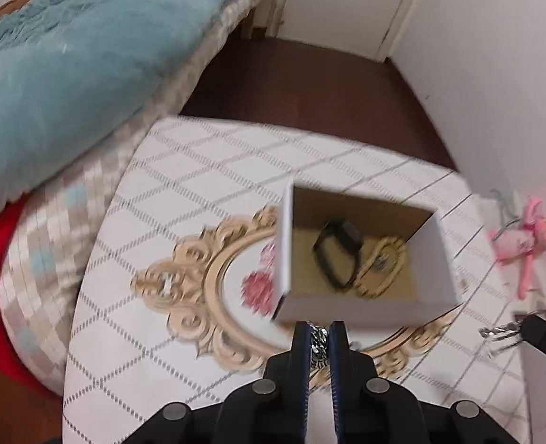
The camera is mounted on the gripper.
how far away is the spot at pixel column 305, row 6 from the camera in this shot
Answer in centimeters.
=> It's 161.0 centimeters away.
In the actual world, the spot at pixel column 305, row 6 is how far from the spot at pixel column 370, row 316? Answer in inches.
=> About 82.7 inches apart.
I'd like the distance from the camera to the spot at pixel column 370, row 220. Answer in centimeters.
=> Depth: 31.4 centimeters.
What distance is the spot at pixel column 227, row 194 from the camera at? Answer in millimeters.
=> Looks like 347 millimeters.
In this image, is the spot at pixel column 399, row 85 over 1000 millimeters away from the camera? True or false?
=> true
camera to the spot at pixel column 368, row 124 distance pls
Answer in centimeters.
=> Roughly 130.6 centimeters.
